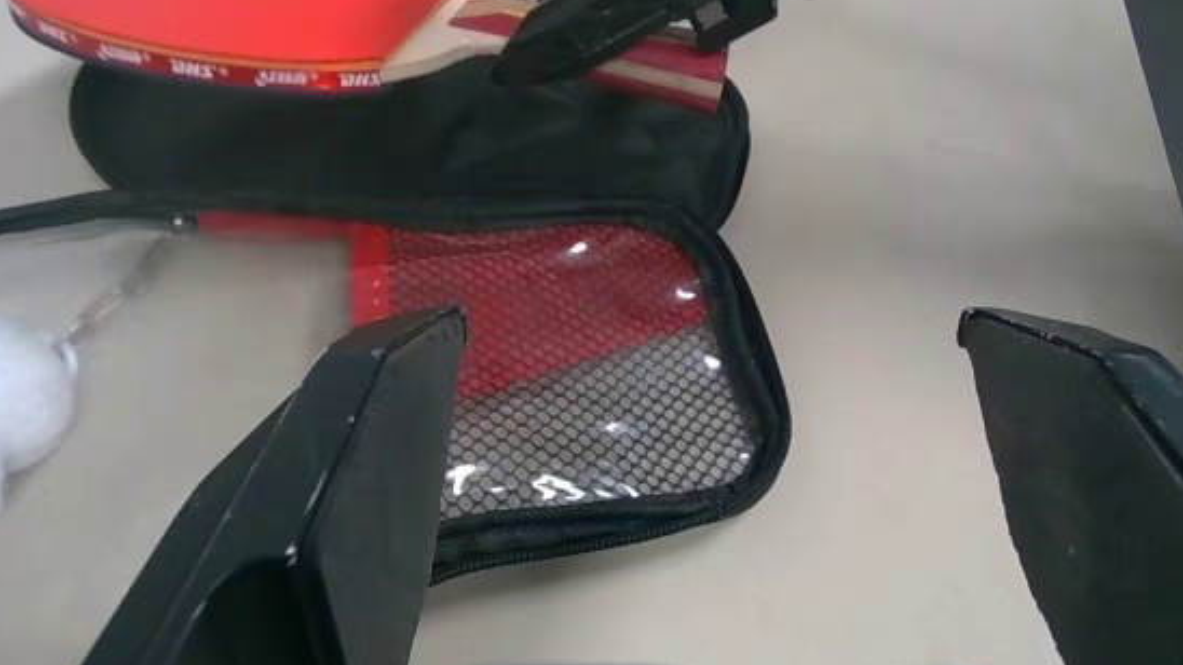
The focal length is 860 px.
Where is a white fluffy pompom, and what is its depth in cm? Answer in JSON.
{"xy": [16, 383], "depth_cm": 23.3}
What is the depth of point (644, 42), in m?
0.32
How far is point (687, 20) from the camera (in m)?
0.28
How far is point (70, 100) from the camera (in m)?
0.35
